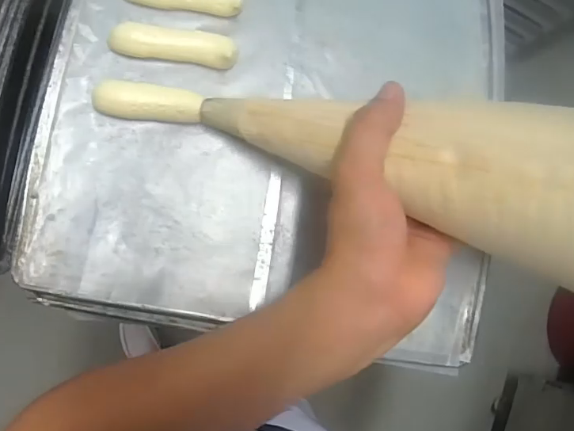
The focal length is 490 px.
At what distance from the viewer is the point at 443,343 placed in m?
0.338

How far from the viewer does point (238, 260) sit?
325mm

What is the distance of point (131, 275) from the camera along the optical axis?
0.313 meters

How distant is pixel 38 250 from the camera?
29.1 centimetres

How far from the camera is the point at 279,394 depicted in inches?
9.75

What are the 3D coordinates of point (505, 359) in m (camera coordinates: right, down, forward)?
(0.760, 0.453, 1.492)

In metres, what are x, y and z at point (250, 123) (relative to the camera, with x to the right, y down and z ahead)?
(-0.021, -0.056, 0.296)

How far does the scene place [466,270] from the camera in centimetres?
35.9

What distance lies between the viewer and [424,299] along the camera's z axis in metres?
0.256

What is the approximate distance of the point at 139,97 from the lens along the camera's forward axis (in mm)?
310

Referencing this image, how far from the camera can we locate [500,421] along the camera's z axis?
56.19 inches
